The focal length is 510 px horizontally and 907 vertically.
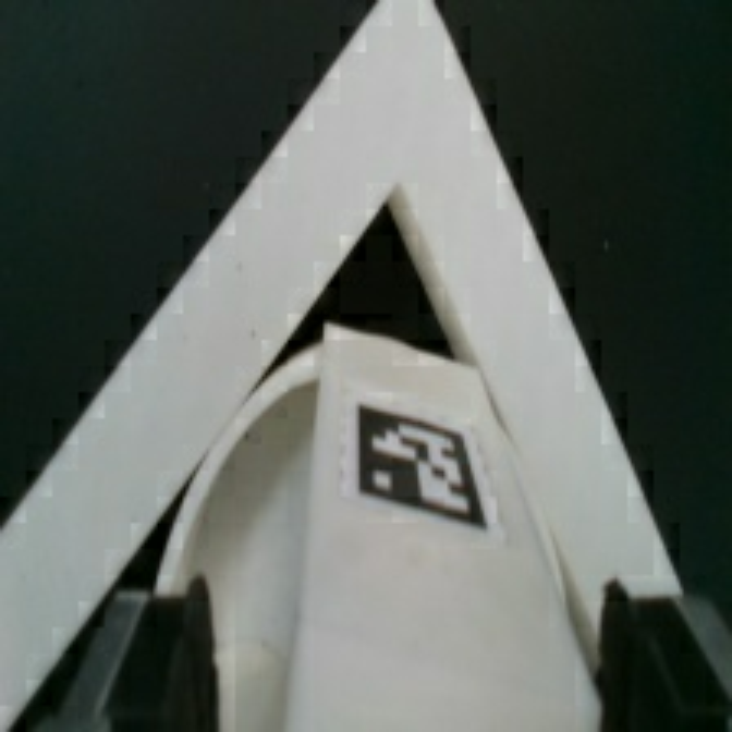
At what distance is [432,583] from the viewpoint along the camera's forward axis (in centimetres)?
6.9

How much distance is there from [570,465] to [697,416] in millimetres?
61

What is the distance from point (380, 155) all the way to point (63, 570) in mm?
88

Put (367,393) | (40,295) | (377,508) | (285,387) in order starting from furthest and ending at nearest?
(40,295) > (285,387) > (367,393) > (377,508)

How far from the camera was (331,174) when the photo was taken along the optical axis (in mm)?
116

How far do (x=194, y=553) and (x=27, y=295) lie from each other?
0.204 ft

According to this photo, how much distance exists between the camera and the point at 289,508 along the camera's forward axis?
138 mm

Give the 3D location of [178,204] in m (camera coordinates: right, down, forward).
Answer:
(-0.053, -0.024, 0.141)

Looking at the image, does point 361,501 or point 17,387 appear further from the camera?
point 17,387

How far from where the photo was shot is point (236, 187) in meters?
0.142

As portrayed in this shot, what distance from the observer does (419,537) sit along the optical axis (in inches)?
2.92

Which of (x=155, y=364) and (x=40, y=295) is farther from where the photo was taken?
(x=40, y=295)

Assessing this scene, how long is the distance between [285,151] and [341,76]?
0.051 feet

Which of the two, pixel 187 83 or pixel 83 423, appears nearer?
pixel 83 423

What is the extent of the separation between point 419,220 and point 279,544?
6.2 cm

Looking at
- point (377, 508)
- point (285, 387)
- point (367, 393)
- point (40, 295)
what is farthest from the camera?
point (40, 295)

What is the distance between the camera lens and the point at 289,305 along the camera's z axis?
0.382 ft

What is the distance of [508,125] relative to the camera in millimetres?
147

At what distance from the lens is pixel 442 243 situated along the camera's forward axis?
11.8 cm

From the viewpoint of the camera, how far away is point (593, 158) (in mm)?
150

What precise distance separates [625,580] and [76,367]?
0.146m

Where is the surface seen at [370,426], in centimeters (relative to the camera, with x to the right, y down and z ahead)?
(0.0, 0.7, 9.1)

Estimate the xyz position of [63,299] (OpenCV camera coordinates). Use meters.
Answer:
(-0.083, -0.009, 0.140)
